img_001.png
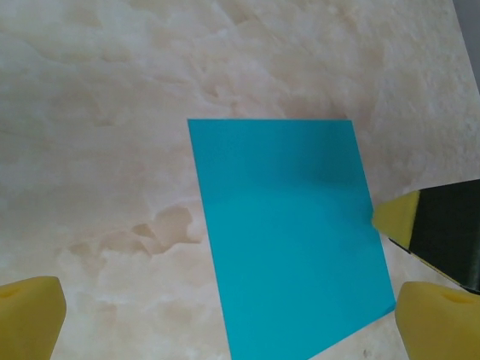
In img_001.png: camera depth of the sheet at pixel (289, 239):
270 millimetres
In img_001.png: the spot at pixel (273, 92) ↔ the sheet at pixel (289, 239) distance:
126 millimetres
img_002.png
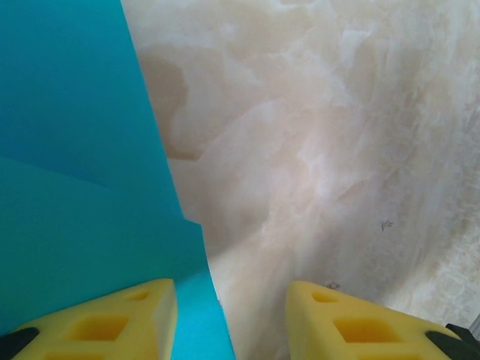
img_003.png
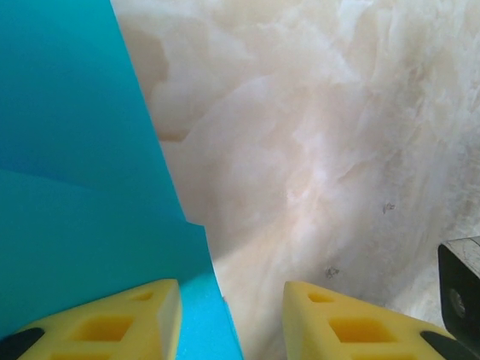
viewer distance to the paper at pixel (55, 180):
63 millimetres
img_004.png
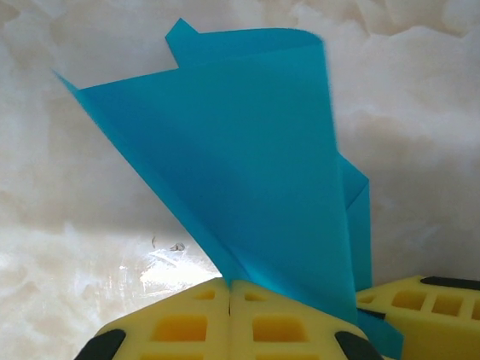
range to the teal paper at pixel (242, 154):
122 millimetres
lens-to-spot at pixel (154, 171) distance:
124 millimetres
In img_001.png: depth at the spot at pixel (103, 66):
210 millimetres
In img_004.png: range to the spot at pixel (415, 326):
109 millimetres
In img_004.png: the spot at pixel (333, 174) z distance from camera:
129 millimetres
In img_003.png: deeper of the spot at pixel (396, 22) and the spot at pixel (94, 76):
the spot at pixel (396, 22)
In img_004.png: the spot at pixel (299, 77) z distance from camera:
125 millimetres
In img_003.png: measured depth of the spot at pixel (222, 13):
83 millimetres
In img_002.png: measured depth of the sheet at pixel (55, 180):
64 millimetres
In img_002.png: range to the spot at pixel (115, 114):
71 millimetres
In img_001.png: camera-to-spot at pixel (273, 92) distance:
293 millimetres
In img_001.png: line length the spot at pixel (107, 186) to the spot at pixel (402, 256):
300 millimetres
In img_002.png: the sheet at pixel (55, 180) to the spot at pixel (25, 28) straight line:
28 millimetres
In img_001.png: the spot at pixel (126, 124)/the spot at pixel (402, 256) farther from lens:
the spot at pixel (402, 256)
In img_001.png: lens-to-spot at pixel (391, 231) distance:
210 millimetres
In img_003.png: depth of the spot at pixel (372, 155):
156 millimetres
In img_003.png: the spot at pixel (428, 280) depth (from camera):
273 millimetres
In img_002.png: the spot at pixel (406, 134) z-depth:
181 millimetres
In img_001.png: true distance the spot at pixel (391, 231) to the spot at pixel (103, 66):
209 millimetres
